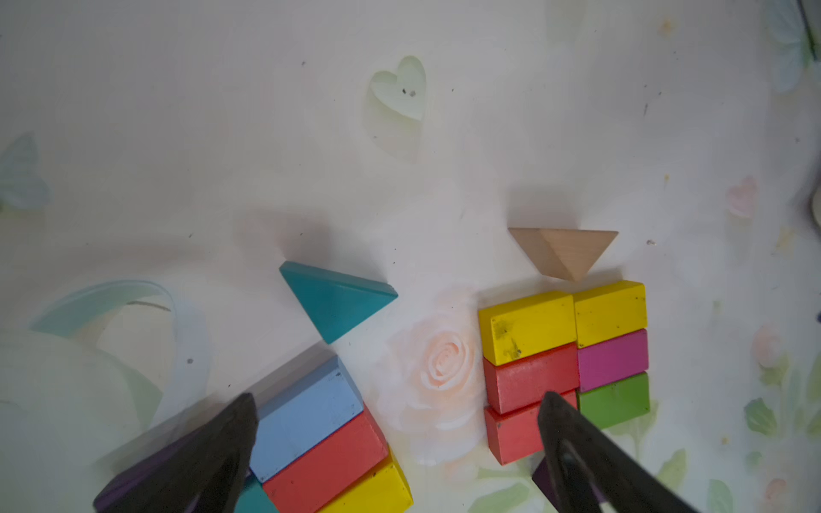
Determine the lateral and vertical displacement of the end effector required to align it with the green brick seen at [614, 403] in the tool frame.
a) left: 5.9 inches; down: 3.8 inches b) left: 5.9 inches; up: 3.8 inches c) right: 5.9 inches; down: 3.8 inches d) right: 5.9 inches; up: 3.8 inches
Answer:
c
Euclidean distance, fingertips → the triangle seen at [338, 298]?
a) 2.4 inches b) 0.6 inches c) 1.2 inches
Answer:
a
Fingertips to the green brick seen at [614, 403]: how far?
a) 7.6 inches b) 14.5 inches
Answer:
a
